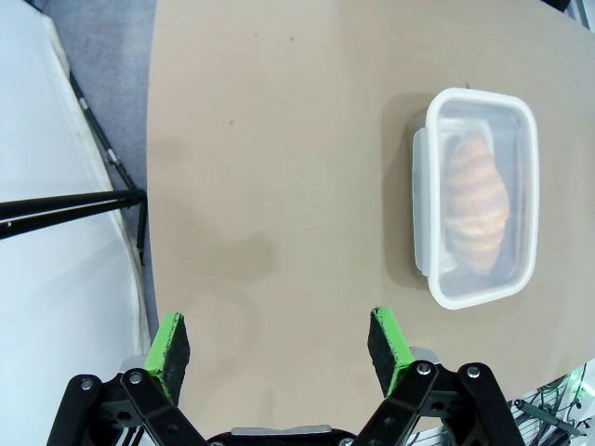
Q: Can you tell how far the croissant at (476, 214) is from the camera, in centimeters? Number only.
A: 33.0
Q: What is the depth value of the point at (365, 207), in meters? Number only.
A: 0.311
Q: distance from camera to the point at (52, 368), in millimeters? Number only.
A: 546
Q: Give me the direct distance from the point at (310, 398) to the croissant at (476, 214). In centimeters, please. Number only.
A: 26.8
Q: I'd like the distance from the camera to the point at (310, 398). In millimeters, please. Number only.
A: 335
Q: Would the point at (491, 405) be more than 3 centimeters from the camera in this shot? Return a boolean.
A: true
